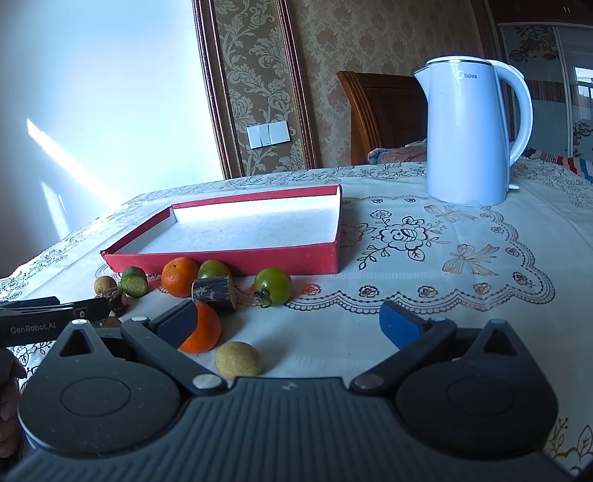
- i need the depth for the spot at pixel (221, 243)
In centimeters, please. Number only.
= 37.2
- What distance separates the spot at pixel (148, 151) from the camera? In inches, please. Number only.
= 37.0
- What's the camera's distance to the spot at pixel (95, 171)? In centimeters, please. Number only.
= 87.1
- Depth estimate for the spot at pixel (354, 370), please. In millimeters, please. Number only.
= 158
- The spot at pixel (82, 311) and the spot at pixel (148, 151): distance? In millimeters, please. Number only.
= 939
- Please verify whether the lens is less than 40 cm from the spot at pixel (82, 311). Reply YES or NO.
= YES
